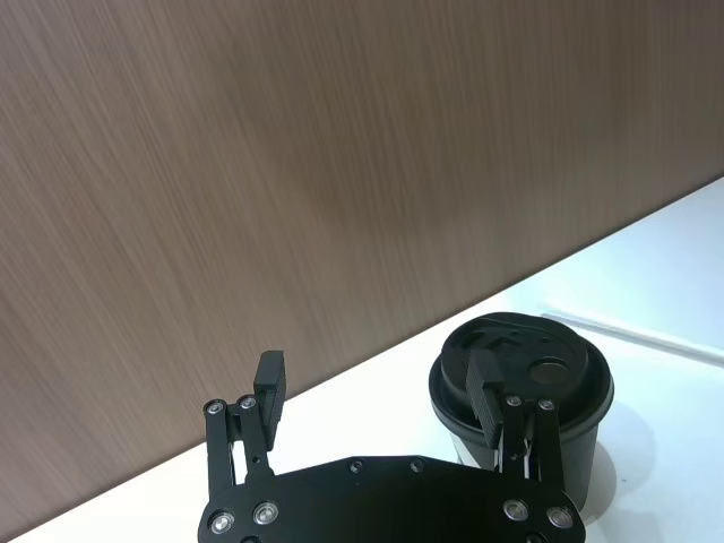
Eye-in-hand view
| direct distance pixel <494, 209>–the cup located at <532, 367> | 26.9 cm. |
| measured depth of pixel <558, 76> | 43.6 cm. |
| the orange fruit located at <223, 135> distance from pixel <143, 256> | Not in frame. |
